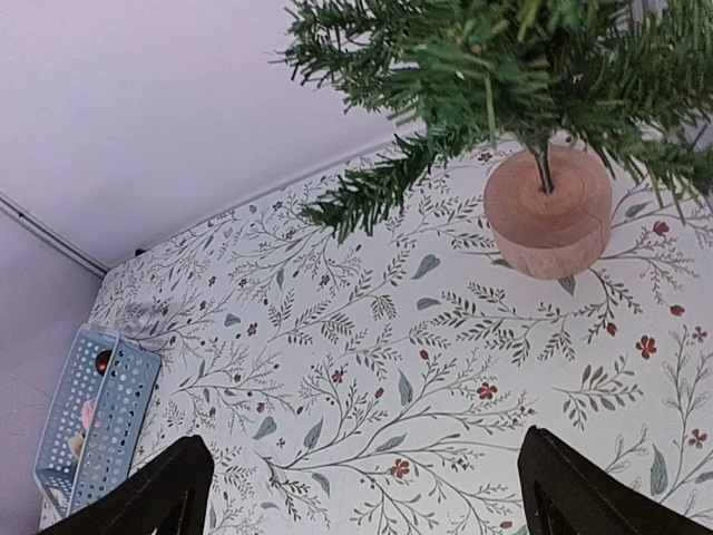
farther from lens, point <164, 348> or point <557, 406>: point <164, 348>
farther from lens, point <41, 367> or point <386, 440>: point <41, 367>
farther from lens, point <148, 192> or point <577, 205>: point <148, 192>
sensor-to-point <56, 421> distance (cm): 47
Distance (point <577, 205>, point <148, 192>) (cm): 67
